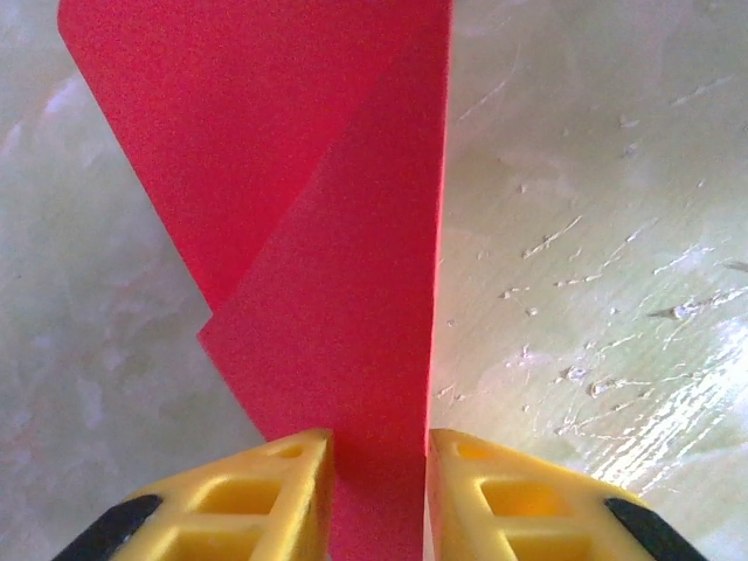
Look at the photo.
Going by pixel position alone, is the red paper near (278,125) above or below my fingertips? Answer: above
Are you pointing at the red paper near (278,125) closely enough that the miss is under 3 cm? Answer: no
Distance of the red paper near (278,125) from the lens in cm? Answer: 11.9 cm
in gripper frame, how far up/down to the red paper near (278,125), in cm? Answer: 4.9 cm up
